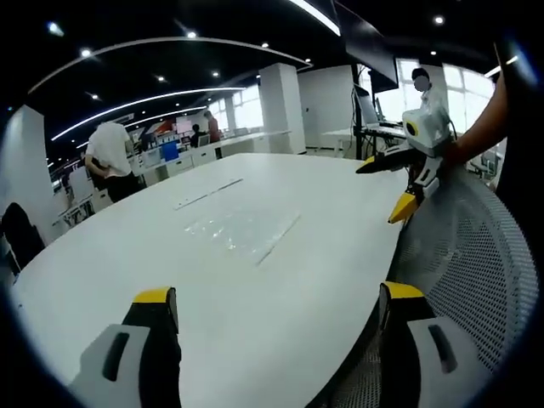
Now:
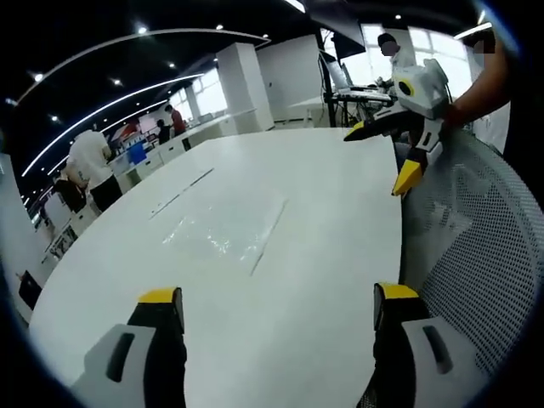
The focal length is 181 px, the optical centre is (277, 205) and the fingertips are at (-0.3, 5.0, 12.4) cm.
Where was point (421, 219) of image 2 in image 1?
[417, 247]
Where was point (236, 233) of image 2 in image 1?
[250, 235]
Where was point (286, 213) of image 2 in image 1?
[296, 226]
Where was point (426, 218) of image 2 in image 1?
[422, 246]
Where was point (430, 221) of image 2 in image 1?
[425, 250]
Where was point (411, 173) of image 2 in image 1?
[407, 204]
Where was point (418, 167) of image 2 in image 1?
[413, 199]
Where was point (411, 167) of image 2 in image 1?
[407, 198]
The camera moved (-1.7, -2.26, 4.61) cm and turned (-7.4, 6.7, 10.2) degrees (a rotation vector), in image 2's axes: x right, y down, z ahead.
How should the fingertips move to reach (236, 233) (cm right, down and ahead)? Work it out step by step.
Same point in image 1: (250, 235)
Lens distortion: small
Corrected for the turn = (250, 235) rotated by (7.4, -6.7, -10.2) degrees = (232, 218)
Parallax in y = 218 − 233 = -15 px
Pixels from centre = 218 − 205 = 13 px
Depth = (focal length × move down − pixels from centre × move ahead) / parallax = (181 × (-2.26) − 13 × 4.61) / (-15) = (-409.06 − 59.93) / (-15) = -468.99 / (-15) = 31.3 cm
Right of the camera ≈ -7.3 cm
Down from the camera ≈ 4.9 cm
Offset = (right, down, depth) − fingertips = (-7.3, 4.9, 31.3) − (-0.3, 5.0, 12.4) = (-7.0, -0.1, 18.9) cm
If I closed now, would that point be between the fingertips? no
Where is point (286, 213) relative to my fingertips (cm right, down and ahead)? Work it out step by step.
Same point in image 1: (296, 226)
Lens distortion: small
Corrected for the turn = (296, 226) rotated by (7.4, -6.7, -10.2) degrees = (276, 201)
Parallax in y = 201 − 213 = -12 px
Pixels from centre = 201 − 205 = -4 px
Depth = (focal length × move down − pixels from centre × move ahead) / parallax = (181 × (-2.26) − (-4) × 4.61) / (-12) = (-409.06 − (-18.44)) / (-12) = -390.62 / (-12) = 32.6 cm
Right of the camera = (x − centre x) × depth / focal length = (286 − 277) × 32.6 / 181 = 1.6 cm
Down from the camera = (y − centre y) × depth / focal length = (213 − 205) × 32.6 / 181 = 1.4 cm
Offset = (right, down, depth) − fingertips = (1.6, 1.4, 32.6) − (-0.3, 5.0, 12.4) = (1.9, -3.6, 20.2) cm
If I closed now, would that point be between the fingertips? no
